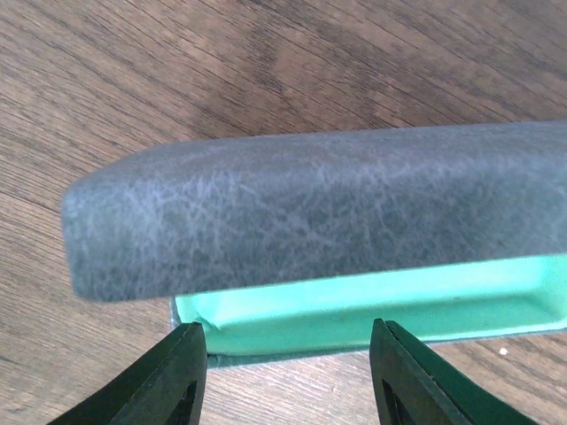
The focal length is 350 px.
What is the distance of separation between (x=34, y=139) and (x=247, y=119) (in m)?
0.075

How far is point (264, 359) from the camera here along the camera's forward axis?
0.136 meters

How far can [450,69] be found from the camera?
132mm

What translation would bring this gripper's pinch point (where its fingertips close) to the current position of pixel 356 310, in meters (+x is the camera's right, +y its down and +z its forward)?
(0.028, 0.004, 0.048)

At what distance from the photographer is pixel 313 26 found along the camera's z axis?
0.123 m

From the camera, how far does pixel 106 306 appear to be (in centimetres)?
13.5

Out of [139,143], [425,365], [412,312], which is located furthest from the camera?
[412,312]

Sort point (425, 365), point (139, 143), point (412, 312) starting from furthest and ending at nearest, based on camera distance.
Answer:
point (412, 312) → point (139, 143) → point (425, 365)

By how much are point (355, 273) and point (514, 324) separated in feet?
0.411

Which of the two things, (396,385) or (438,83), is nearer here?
(396,385)

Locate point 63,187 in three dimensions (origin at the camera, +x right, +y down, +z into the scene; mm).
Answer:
(-81, -10, 124)

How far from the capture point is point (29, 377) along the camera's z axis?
137 mm

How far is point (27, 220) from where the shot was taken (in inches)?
4.91

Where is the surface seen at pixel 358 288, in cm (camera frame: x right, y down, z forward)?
(2.9, 3.0, 14.1)

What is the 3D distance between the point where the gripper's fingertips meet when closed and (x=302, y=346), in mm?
45

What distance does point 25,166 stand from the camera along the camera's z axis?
12.1 cm

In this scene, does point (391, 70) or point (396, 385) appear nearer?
point (396, 385)

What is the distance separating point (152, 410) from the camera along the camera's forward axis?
2.39 inches

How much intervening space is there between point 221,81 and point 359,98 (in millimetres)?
51

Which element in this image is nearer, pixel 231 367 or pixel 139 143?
pixel 139 143

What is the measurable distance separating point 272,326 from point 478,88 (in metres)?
0.124

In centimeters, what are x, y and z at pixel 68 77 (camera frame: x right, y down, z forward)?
(-7.5, -4.7, 11.7)

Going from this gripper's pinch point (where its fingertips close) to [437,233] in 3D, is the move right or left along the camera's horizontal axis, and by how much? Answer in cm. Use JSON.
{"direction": "right", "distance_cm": 2.2}

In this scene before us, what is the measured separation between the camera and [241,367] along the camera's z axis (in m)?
0.146

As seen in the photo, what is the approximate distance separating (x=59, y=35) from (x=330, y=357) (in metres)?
0.158

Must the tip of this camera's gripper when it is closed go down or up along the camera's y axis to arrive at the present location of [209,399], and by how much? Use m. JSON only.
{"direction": "down", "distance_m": 0.044}
